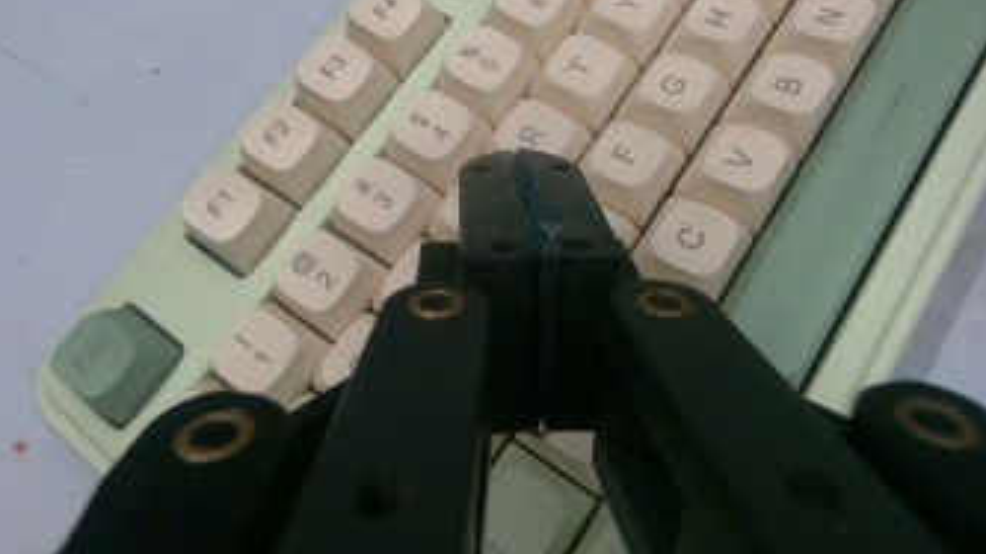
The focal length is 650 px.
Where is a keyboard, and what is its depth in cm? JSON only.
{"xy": [774, 51], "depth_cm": 13.1}
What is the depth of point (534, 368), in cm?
8.9
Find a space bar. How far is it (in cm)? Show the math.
Location: (786, 300)
Edges: (844, 98), (929, 147)
Size in the image = √((929 − 844)² + (147 − 98)²) = 98 px
True size ≈ 1.7 cm
Depth = focal length × true size / size in the image = 650 × 1.7 / 98 = 11.3 cm
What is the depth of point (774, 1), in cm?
13.5
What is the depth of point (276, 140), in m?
0.136
